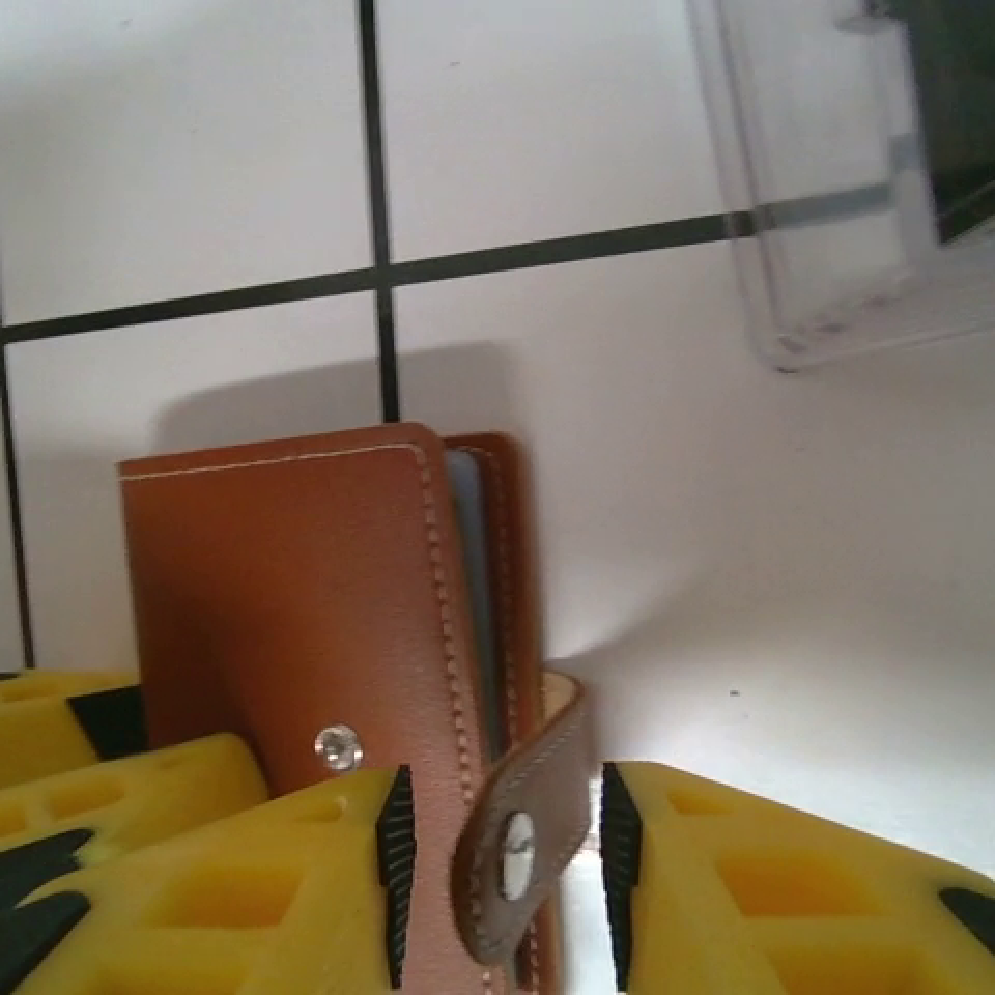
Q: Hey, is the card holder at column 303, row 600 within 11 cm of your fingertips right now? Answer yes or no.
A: yes
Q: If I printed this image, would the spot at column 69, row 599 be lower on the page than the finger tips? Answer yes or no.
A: no
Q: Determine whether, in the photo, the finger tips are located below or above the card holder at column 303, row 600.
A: below
